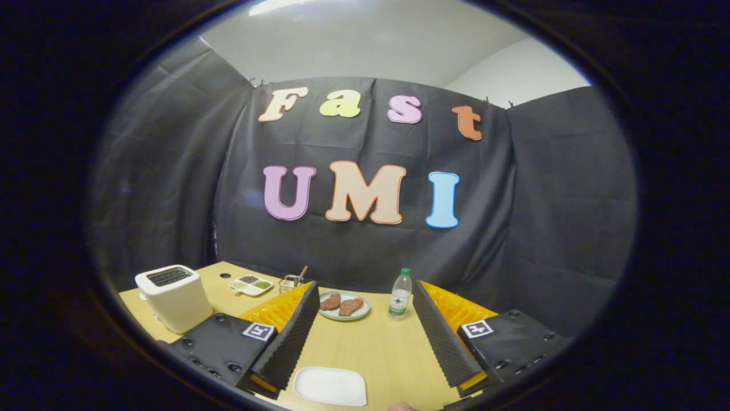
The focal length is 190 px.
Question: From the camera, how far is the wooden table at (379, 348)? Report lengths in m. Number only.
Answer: 0.381

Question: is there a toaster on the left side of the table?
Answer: Yes, there's a white toaster on the left.

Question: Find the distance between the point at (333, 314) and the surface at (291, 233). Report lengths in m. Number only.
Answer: 0.502

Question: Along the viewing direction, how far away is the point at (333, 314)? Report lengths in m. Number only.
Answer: 0.545

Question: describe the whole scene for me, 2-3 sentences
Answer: A fisheye view from between two black and orange gripper fingers shows a light wooden table with a white toaster, some dishes, food and a bottle on it. Black cloth hangs around the table. Colourful cut-out letters spelling "Fast UMI" are fixed to the cloth at the back.

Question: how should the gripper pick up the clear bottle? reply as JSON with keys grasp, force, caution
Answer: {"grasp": "close the fingers on opposite sides of the bottle body, keeping it upright", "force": "light to moderate", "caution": "the thin clear wall may deform if squeezed hard, and avoid bumping the plate beside it"}

